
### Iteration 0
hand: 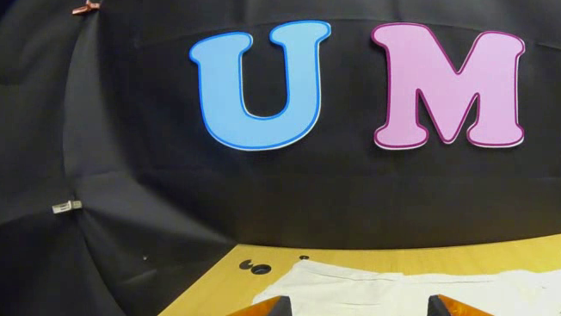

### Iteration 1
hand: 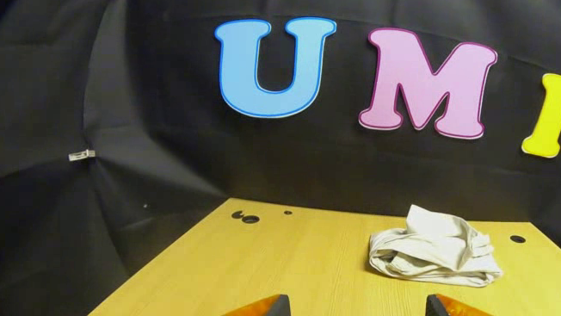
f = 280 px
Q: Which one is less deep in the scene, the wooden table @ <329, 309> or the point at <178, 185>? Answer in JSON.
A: {"value": "wooden table @ <329, 309>"}
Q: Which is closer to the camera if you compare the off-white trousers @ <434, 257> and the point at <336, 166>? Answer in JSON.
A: {"value": "off-white trousers @ <434, 257>"}
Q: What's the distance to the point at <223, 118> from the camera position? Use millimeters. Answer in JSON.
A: {"value_mm": 804}
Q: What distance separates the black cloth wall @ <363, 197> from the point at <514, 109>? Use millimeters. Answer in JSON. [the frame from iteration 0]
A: {"value_mm": 411}
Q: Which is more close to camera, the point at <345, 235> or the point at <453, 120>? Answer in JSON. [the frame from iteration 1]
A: {"value": "point at <453, 120>"}
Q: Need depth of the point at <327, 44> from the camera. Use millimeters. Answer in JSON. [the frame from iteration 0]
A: {"value_mm": 515}
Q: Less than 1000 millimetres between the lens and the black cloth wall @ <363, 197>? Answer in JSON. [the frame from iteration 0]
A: {"value": true}
